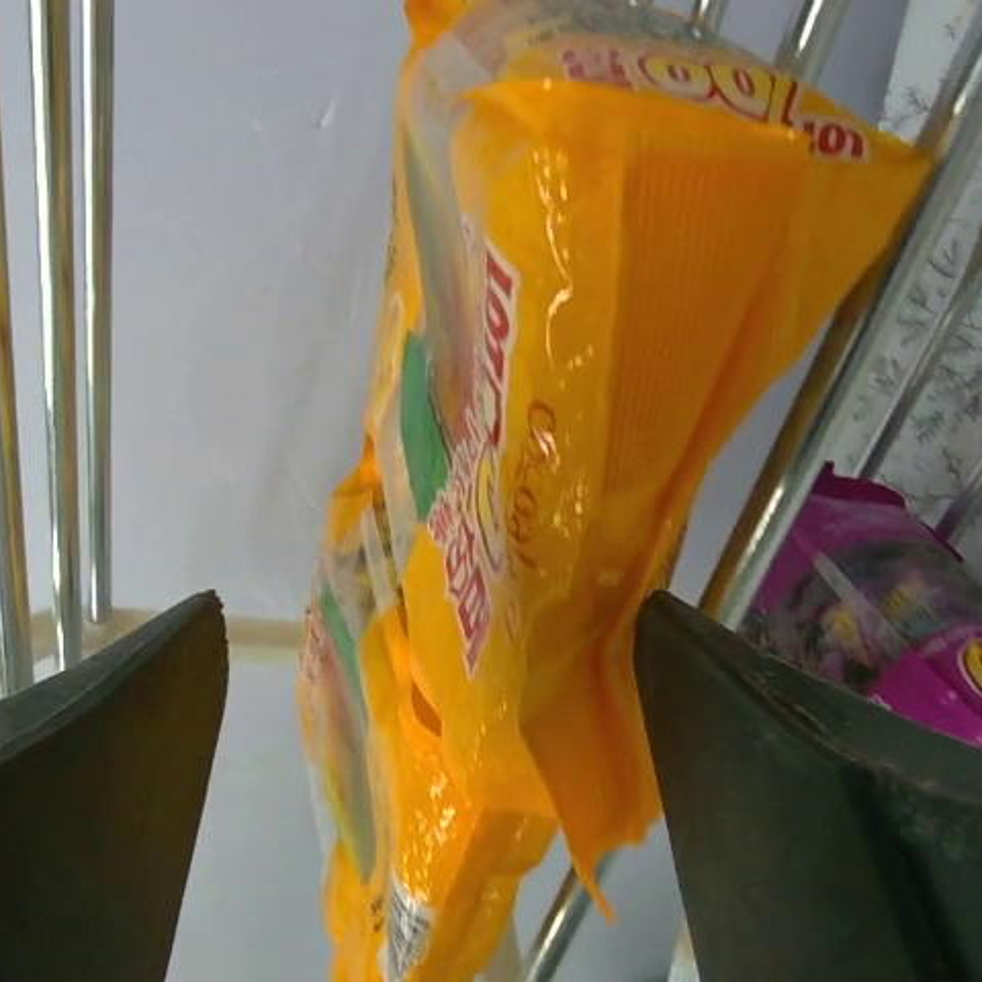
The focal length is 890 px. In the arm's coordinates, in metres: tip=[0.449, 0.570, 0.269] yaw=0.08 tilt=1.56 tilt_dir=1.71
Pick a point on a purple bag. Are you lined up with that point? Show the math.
Purple bag: pixel (874, 612)
Going straight down, the gripper lands at: (447, 611)
Gap right in the picture ~ -0.082 m (as if seen from straight overhead; perspective puts the point's pixel right of the landing spot)
Gap up in the picture ~ 0.064 m
Picture right, in the arm's axes = (cos(yaw), sin(yaw)) = (cos(0.08), sin(0.08)) = (0.997, 0.080)
Picture up, in the arm's axes = (-sin(yaw), cos(yaw)) = (-0.080, 0.997)
Move = gap right * picture right + gap up * picture up = -0.082 * (0.997, 0.080) + 0.064 * (-0.080, 0.997) = (-0.087, 0.057) m
Target = tip + move = (0.449, 0.570) + (-0.087, 0.057) = (0.362, 0.627) m
Length of the move = sqrt((-0.087)**2 + 0.057**2) = 0.104 m
Lined up (within 0.02 m)? 0.104 >= 0.02, so no
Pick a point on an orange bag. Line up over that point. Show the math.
Orange bag: pixel (651, 203)
Going straight down, the gripper lands at: (447, 611)
Gap right in the picture ~ 0.073 m
Gap up in the picture ~ 0.014 m
Picture right, in the arm's axes = (cos(yaw), sin(yaw)) = (cos(0.08), sin(0.08)) = (0.997, 0.080)
Picture up, in the arm's axes = (-sin(yaw), cos(yaw)) = (-0.080, 0.997)
Move = gap right * picture right + gap up * picture up = 0.073 * (0.997, 0.080) + 0.014 * (-0.080, 0.997) = (0.072, 0.020) m
Target = tip + move = (0.449, 0.570) + (0.072, 0.020) = (0.521, 0.590) m
Length of the move = sqrt(0.072**2 + 0.020**2) = 0.075 m
Lined up before the move (within 0.02 m)? 0.075 >= 0.02, so no
